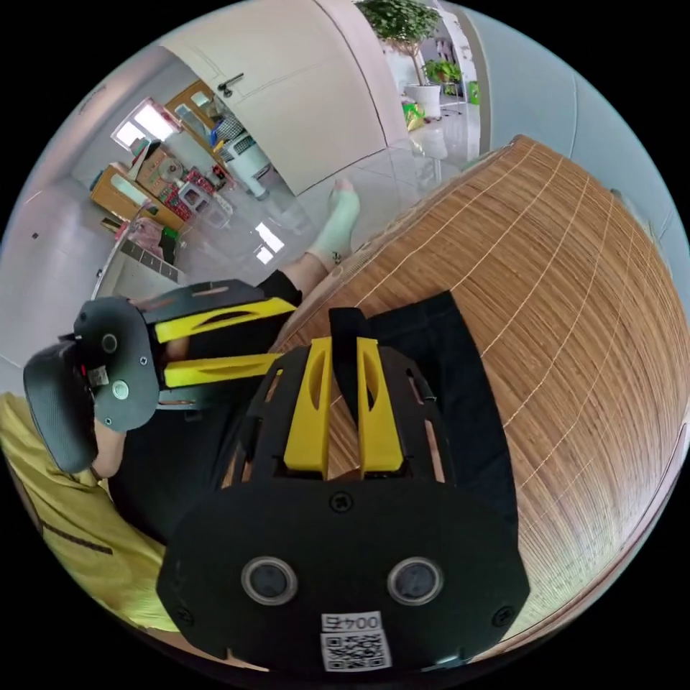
> Work out whether the point at column 527, row 389 or the point at column 459, row 204 is the more distant one.
A) the point at column 459, row 204
B) the point at column 527, row 389
A
> The point at column 241, row 221 — depth?
A) 46.1 inches
B) 67.0 inches
B
> How far apart are the point at column 241, row 221 and the point at column 466, row 279 in real space, point to point?
A) 92.6 inches
B) 60.1 inches
A
> The point at column 448, row 396 is how far from the point at column 482, row 199?
A) 20.5 inches
B) 33.2 inches
C) 7.9 inches
D) 12.7 inches
D
